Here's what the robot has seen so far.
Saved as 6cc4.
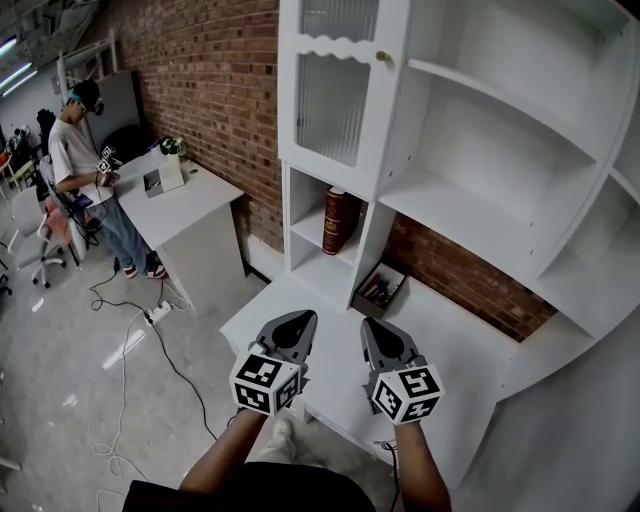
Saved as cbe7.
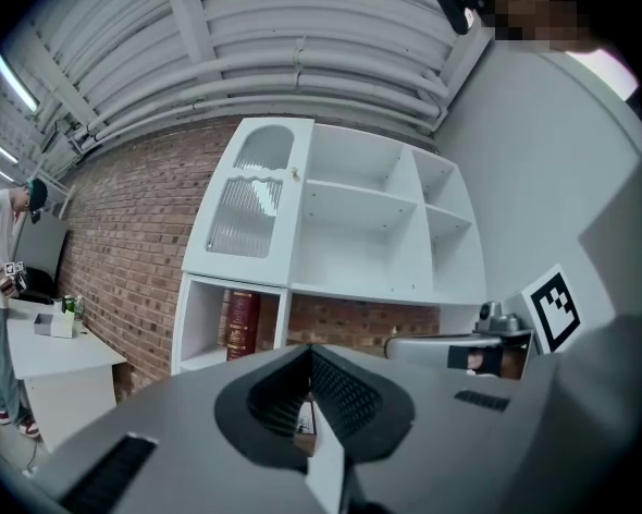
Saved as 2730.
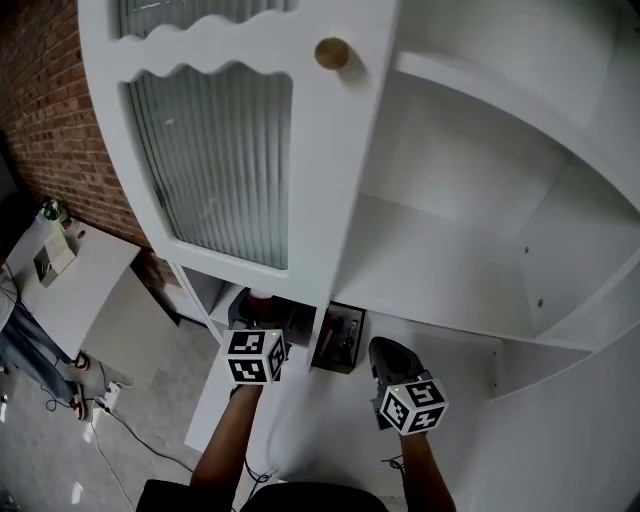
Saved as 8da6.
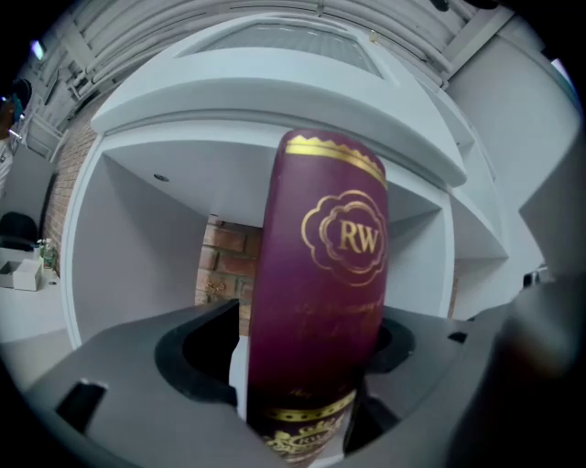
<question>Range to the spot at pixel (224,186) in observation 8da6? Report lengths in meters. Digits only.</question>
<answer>0.103</answer>
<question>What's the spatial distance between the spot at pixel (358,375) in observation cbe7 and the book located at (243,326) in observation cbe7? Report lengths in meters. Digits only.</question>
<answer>0.358</answer>
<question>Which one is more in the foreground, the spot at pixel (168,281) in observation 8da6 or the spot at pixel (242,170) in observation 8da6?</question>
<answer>spot at pixel (242,170) in observation 8da6</answer>
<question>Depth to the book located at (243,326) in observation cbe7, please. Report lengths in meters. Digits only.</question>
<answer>0.339</answer>
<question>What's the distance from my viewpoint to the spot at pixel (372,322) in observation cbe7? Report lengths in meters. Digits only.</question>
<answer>0.688</answer>
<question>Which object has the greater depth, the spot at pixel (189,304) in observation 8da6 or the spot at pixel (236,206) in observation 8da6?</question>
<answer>spot at pixel (189,304) in observation 8da6</answer>
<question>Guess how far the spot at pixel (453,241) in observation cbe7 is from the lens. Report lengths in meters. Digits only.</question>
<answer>0.631</answer>
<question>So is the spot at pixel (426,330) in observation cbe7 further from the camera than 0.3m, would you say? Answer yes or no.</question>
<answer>Yes.</answer>
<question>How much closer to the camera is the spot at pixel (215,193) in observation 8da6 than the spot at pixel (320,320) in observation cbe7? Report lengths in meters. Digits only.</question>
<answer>0.543</answer>
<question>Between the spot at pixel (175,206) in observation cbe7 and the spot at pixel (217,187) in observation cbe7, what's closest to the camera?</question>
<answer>spot at pixel (217,187) in observation cbe7</answer>
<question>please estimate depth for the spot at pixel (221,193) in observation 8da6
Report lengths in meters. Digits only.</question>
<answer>0.118</answer>
